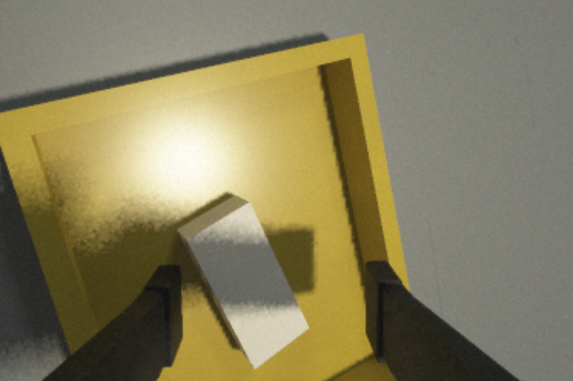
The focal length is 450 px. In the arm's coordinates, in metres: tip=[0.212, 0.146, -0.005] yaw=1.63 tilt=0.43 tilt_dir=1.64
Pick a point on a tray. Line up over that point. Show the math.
Tray: pixel (189, 171)
Going straight down, the gripper lands at: (267, 293)
Gap right in the picture ≈ -0.022 m
Gap up in the picture ≈ 0.043 m
Picture right, in the arm's axes = (cos(yaw), sin(yaw)) = (cos(1.63), sin(1.63)) = (-0.059, 0.998)
Picture up, in the arm's axes = (-sin(yaw), cos(yaw)) = (-0.998, -0.059)
Move = gap right * picture right + gap up * picture up = -0.022 * (-0.059, 0.998) + 0.043 * (-0.998, -0.059) = (-0.042, -0.024) m
Target = tip + move = (0.212, 0.146) + (-0.042, -0.024) = (0.170, 0.122) m
Distance to move = sqrt((-0.042)^2 + (-0.024)^2) = 0.048 m
Lined up already (within 0.02 m)? 0.048 >= 0.02, so no
